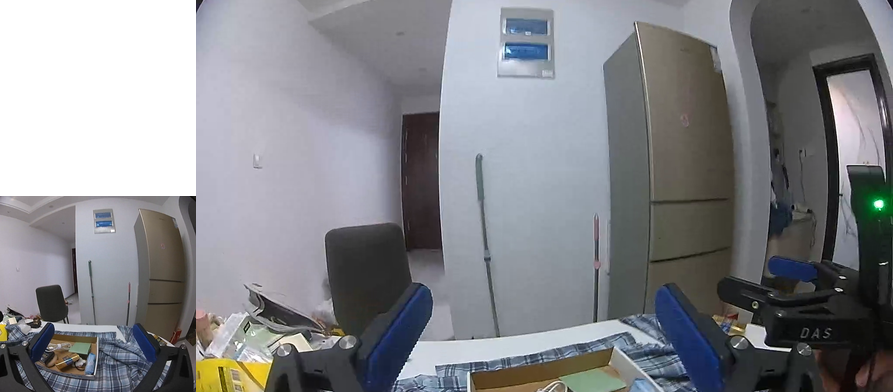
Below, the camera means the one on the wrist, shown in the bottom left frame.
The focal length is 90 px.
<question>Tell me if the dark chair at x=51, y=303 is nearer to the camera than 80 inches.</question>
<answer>Yep</answer>
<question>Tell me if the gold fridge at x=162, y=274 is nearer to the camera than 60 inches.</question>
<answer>Yep</answer>
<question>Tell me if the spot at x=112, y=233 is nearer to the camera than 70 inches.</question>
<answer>Yep</answer>
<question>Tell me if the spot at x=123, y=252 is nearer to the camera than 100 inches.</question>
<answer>Yep</answer>
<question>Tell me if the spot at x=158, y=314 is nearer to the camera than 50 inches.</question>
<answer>Yep</answer>
